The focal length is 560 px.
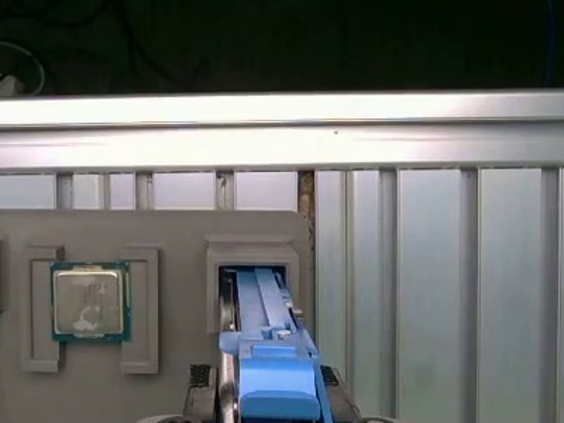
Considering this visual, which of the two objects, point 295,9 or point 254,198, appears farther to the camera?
point 295,9

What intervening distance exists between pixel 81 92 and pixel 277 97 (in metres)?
0.903

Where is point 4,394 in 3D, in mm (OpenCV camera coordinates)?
(-136, 90, 265)

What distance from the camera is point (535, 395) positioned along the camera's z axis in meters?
0.298

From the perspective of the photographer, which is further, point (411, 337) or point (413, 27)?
point (413, 27)

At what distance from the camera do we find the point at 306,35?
1.097 m

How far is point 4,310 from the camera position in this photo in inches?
10.22

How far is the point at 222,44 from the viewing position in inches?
42.55

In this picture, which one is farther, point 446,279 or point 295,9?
point 295,9

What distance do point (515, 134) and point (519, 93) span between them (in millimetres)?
20

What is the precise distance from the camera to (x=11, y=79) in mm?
1034

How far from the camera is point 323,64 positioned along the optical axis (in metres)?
1.105

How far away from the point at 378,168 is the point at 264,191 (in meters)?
0.057

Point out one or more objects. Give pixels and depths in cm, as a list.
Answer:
- grey holder tray (175, 236): 26.5 cm
- slatted metal table (478, 301): 29.1 cm
- disk (274, 399): 11.7 cm
- processor chip (90, 301): 25.2 cm
- rail (224, 130): 27.2 cm

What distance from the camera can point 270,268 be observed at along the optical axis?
0.768ft

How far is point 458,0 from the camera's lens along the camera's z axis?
1.122m

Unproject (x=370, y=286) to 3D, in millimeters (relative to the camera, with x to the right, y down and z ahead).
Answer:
(43, 37, 285)
